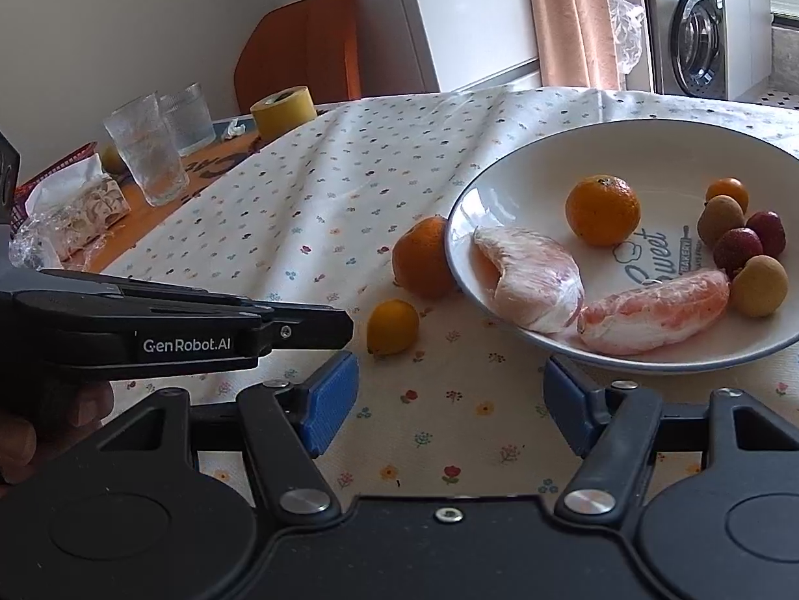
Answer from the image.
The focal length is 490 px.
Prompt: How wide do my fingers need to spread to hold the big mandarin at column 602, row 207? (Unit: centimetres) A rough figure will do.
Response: 4 cm

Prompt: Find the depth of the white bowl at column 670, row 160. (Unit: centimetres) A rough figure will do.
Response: 28 cm

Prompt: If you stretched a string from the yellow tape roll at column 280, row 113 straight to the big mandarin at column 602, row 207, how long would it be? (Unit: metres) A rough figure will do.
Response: 0.45 m

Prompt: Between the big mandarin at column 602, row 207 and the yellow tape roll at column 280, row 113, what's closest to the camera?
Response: the big mandarin

